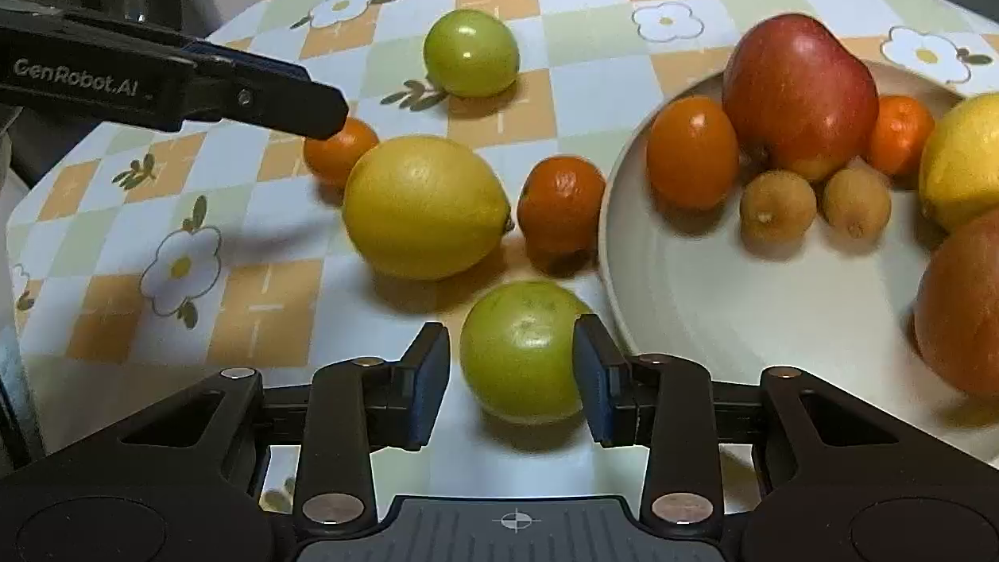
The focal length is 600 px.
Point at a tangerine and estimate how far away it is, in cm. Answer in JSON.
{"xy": [561, 207], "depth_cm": 21.4}
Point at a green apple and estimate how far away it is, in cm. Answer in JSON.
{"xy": [525, 352], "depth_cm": 15.0}
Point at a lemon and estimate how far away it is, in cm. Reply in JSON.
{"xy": [986, 161], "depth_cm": 15.9}
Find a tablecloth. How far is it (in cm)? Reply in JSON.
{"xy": [267, 300], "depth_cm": 25.0}
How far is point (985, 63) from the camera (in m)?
0.253
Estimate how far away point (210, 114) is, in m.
0.157
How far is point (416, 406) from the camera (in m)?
0.100
